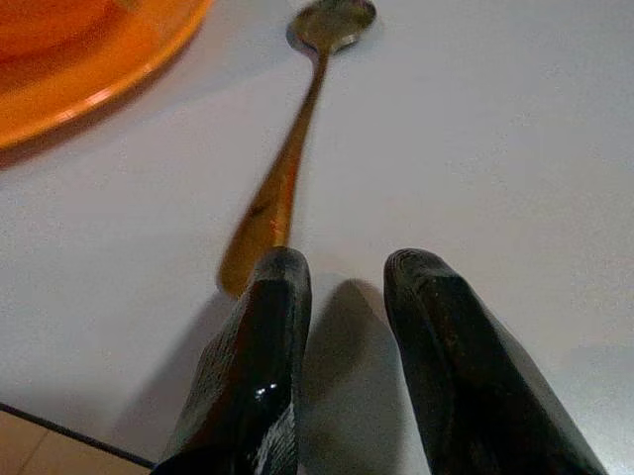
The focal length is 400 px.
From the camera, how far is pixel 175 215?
0.405 feet

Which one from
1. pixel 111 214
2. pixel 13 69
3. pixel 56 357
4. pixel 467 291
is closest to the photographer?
pixel 467 291

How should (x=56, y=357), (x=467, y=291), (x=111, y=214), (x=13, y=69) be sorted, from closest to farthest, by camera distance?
(x=467, y=291) < (x=56, y=357) < (x=111, y=214) < (x=13, y=69)

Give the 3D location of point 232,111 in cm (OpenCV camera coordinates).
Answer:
(-3.3, -4.6, 15.1)

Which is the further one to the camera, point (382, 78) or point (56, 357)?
point (382, 78)

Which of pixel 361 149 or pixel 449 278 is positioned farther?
pixel 361 149

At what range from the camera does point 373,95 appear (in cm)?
15.7

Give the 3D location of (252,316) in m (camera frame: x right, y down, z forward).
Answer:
(-0.012, 0.015, 0.074)

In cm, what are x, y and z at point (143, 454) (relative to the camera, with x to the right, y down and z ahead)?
(-3.8, 4.8, 8.7)

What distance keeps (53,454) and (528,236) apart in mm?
134

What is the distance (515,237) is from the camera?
0.394 feet

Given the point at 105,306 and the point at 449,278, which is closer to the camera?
the point at 449,278

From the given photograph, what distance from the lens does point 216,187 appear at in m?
0.130

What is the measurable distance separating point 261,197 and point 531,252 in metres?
0.082

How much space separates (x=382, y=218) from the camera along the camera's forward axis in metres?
0.123

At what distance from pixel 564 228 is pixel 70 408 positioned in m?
0.142

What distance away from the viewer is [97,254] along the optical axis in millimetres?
116

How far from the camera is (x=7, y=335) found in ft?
0.334

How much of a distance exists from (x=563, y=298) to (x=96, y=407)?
12.1 centimetres

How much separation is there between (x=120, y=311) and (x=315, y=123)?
0.090 m

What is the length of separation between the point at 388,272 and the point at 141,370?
0.216ft

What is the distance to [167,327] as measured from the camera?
0.339 ft

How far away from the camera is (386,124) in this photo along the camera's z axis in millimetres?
147
